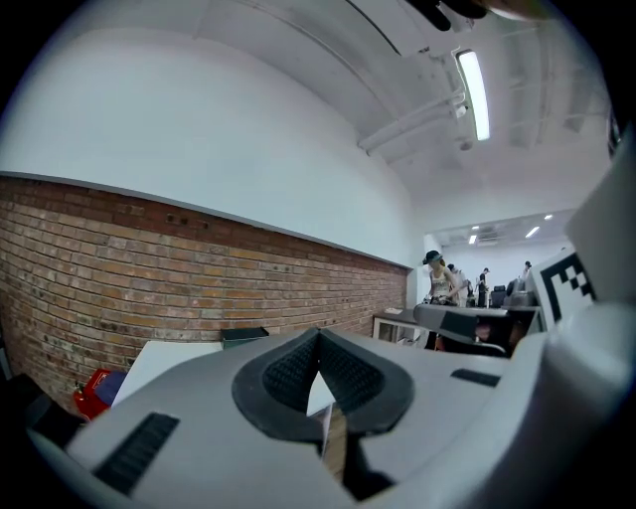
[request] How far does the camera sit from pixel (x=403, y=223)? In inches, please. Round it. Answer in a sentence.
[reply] From the lens, pixel (x=403, y=223) is about 95 inches away.
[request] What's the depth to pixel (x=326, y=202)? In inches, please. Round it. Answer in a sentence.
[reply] Pixel (x=326, y=202) lies at roughly 45 inches from the camera.
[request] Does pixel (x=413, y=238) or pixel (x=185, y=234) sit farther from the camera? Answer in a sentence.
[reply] Between pixel (x=413, y=238) and pixel (x=185, y=234), the object deeper in the scene is pixel (x=413, y=238).
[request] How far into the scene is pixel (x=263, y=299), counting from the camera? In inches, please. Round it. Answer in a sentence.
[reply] The distance between the lens and pixel (x=263, y=299) is 35 inches.
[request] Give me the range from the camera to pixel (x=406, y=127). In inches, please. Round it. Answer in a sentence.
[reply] The z-distance from the camera to pixel (x=406, y=127) is 53 inches.
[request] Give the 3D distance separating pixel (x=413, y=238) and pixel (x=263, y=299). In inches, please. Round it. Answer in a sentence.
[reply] The distance from pixel (x=413, y=238) to pixel (x=263, y=299) is 120 inches.
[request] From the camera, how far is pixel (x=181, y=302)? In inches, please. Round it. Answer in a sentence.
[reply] In this image, the depth of pixel (x=181, y=302) is roughly 23 inches.
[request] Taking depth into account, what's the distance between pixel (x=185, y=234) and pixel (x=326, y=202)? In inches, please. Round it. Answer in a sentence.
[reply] Between pixel (x=185, y=234) and pixel (x=326, y=202), the distance is 38 inches.
